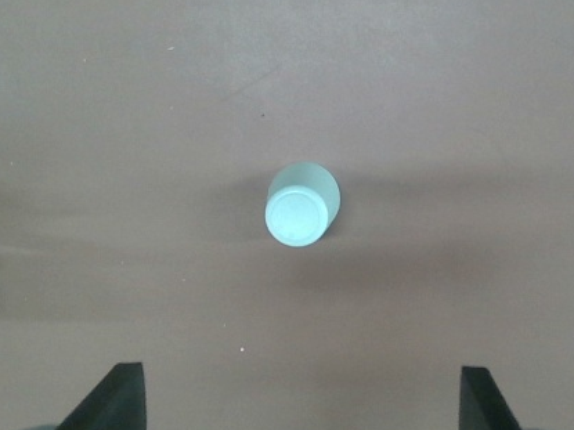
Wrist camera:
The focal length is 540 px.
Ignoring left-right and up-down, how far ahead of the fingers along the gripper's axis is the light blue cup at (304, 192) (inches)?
11.9 inches
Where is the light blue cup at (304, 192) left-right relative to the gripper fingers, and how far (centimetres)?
left by 2.0 centimetres
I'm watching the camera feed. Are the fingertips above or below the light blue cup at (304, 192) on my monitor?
below
